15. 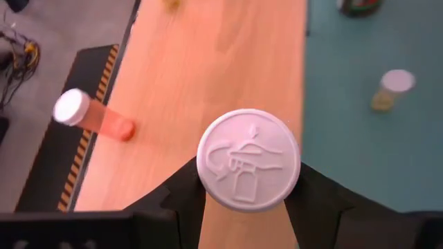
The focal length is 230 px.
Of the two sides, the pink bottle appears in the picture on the left.
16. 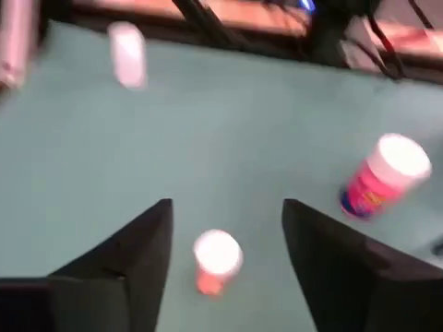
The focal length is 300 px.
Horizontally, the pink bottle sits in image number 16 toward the right.
